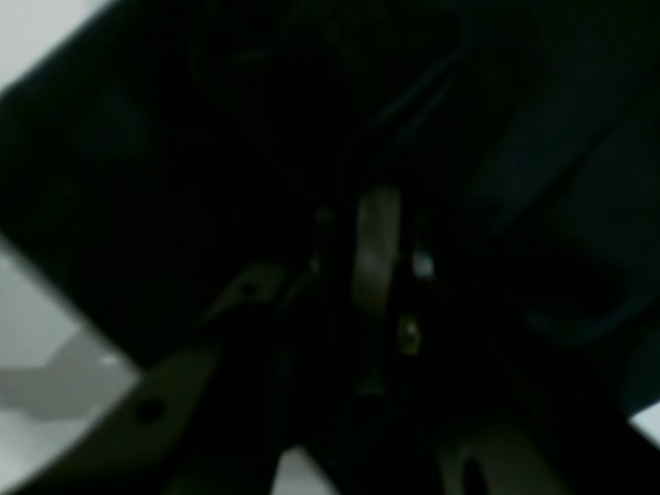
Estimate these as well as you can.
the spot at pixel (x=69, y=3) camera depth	0.126 m
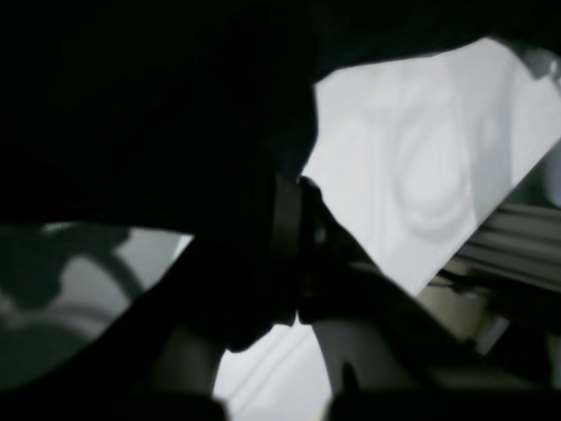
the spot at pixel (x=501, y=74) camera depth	0.324 m
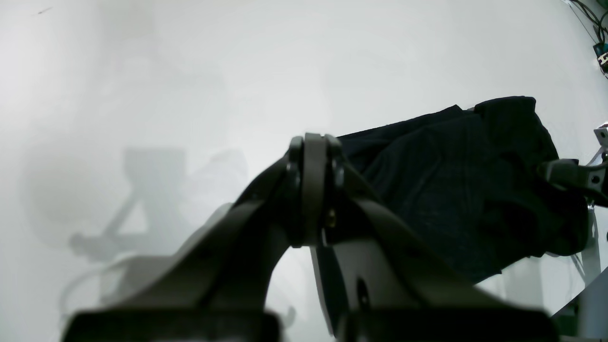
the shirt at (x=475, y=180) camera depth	0.304 m
